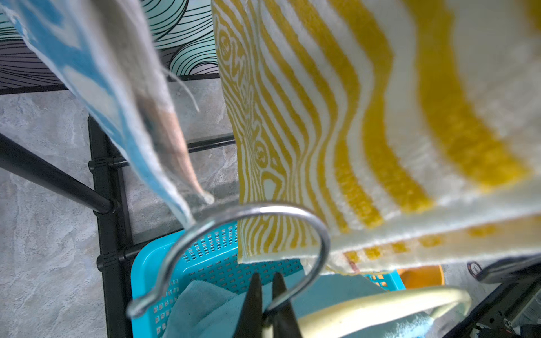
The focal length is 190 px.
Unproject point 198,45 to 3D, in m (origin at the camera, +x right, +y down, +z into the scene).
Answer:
(-0.169, -0.295, 0.468)

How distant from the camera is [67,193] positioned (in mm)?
225

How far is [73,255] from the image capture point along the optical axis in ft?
0.977

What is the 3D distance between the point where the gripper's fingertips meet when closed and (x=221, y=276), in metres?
0.279

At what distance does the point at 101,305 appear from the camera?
283 mm

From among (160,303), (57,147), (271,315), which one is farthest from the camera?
(57,147)

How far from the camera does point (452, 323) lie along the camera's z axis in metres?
0.402

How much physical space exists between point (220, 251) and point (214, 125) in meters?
0.265

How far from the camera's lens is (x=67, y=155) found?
1.148 feet

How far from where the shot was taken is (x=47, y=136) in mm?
354

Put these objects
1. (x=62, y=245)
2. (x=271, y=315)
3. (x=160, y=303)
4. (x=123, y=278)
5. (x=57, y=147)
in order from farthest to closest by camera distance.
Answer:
(x=57, y=147) → (x=62, y=245) → (x=123, y=278) → (x=160, y=303) → (x=271, y=315)

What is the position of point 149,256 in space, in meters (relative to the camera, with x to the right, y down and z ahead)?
(-0.148, 0.099, 0.238)

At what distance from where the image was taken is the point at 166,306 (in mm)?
258

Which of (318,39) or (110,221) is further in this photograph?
(110,221)

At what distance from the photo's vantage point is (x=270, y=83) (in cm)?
11.6

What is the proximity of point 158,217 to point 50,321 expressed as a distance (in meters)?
0.179

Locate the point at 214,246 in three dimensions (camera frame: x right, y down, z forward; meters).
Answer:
(-0.089, 0.117, 0.320)

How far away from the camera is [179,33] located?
0.432m

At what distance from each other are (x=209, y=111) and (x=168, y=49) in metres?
0.165

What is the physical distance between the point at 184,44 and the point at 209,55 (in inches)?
2.43

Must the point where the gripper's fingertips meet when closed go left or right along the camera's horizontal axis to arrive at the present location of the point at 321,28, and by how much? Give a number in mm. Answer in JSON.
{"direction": "right", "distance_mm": 20}

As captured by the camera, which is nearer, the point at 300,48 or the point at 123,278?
the point at 300,48

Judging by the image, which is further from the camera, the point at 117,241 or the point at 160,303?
the point at 117,241

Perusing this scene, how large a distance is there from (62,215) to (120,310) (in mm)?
185

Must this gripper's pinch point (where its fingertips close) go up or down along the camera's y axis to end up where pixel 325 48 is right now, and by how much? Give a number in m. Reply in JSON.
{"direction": "up", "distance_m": 0.094}

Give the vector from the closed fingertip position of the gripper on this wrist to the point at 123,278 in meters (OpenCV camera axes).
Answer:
(-0.211, 0.095, 0.183)

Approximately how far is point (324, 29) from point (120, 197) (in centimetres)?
38.2
